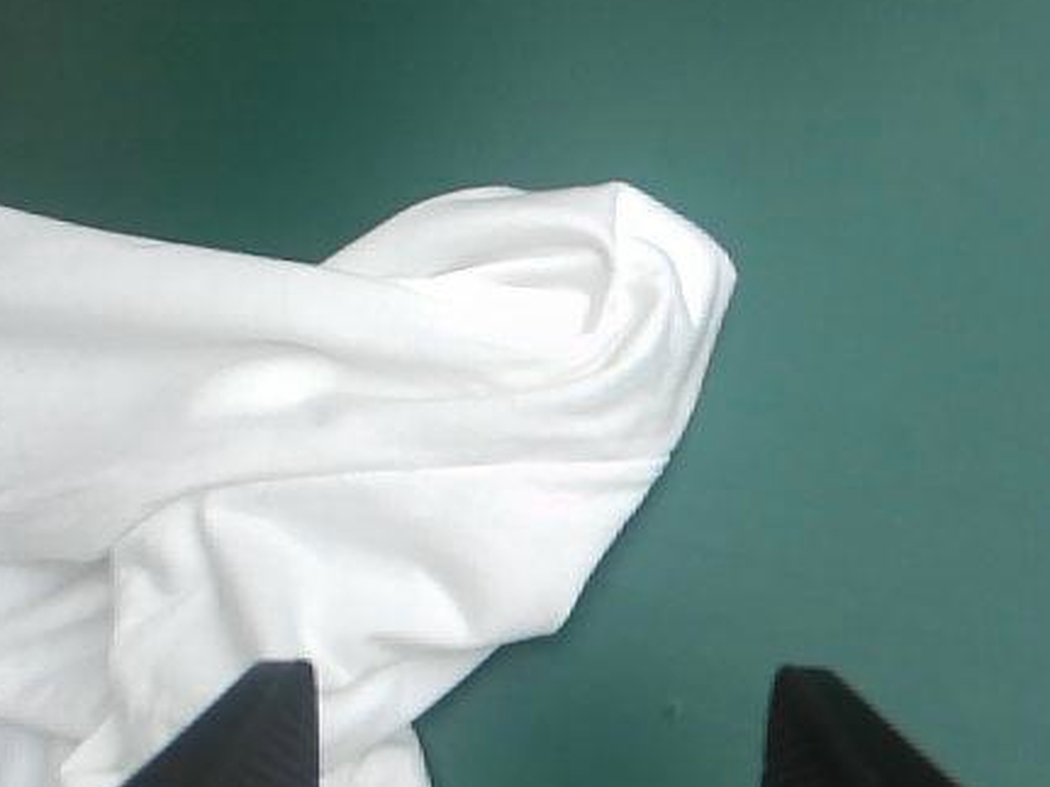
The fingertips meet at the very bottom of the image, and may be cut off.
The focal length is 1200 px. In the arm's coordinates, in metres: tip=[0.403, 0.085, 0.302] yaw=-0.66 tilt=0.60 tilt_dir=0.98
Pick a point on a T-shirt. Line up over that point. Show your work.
T-shirt: pixel (315, 466)
Where the gripper would land: (559, 730)
Offset right in the image ≈ -0.064 m
Offset up in the image ≈ 0.065 m
Image right, in the arm's axes = (cos(yaw), sin(yaw)) = (cos(-0.66), sin(-0.66)) = (0.790, -0.613)
Image up, in the arm's axes = (-sin(yaw), cos(yaw)) = (0.613, 0.790)
Move = offset right × image right + offset up × image up = -0.064 × (0.790, -0.613) + 0.065 × (0.613, 0.790) = (-0.011, 0.091) m
Target = tip + move = (0.403, 0.085) + (-0.011, 0.091) = (0.392, 0.176) m
Distance to move = √((-0.011)² + 0.091²) = 0.092 m
Lined up already (within 0.02 m)? 0.092 ≥ 0.02, so no
